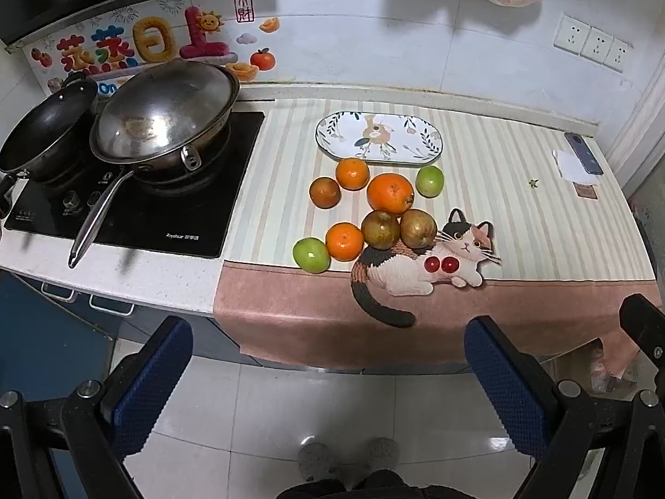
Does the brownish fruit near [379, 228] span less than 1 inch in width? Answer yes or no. no
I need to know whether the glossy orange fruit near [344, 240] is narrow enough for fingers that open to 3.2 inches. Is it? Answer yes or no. yes
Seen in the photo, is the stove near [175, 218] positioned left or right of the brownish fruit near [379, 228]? left
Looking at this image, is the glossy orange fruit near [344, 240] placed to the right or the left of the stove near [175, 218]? right
